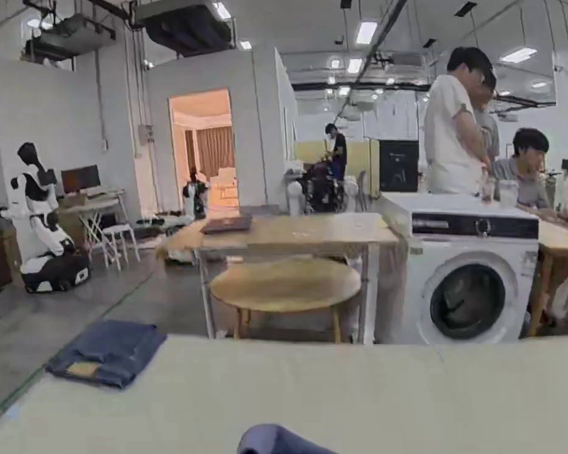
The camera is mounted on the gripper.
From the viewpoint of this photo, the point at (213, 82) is 582.9 centimeters away.
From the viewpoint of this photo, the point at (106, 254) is 387.5 centimeters away.
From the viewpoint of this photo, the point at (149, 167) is 591.8 centimeters away.
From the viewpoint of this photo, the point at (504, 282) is 125.0 centimeters away.
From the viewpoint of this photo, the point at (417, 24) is 737.1 centimeters away.
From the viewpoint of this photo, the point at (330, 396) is 64.3 centimeters away.
